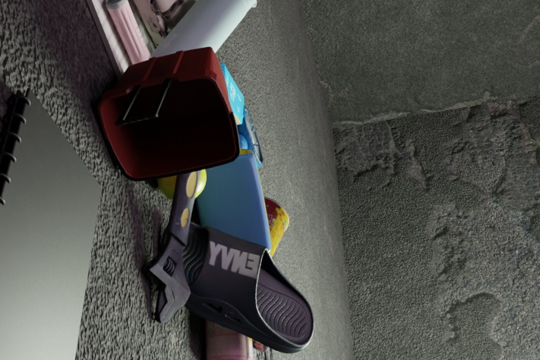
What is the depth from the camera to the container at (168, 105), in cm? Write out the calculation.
Edges: (101, 132), (229, 100)
Physical size across the view ≈ 14.5 cm
Apparent size = √((229 − 101)² + (132 − 100)²) = 132 px
Focal length ≈ 700 px
Depth = focal length × physical size ÷ apparent size = 700 × 14.5 ÷ 132 = 76.9 cm
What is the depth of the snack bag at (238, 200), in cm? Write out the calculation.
Edges: (250, 151), (250, 242)
Physical size across the view ≈ 14.5 cm
Apparent size = 242 − 151 = 91 px
Depth = focal length × physical size ÷ apparent size = 700 × 14.5 ÷ 91 = 111.5 cm
